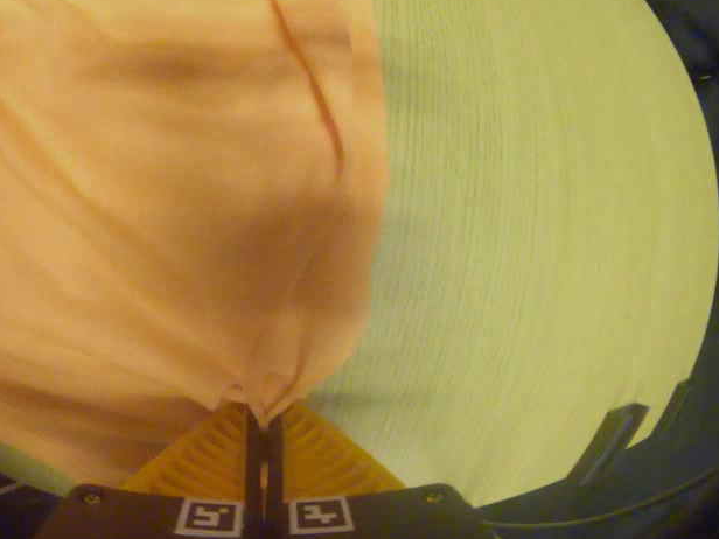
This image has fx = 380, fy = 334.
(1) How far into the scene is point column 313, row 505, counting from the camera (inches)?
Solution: 2.7 inches
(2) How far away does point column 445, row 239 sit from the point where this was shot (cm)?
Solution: 14.9 centimeters
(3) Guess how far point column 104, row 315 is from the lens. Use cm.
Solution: 10.8 centimeters
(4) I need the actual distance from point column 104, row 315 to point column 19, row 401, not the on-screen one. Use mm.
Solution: 71 millimeters
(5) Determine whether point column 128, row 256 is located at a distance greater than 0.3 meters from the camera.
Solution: No
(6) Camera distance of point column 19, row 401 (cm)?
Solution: 10.0 centimeters
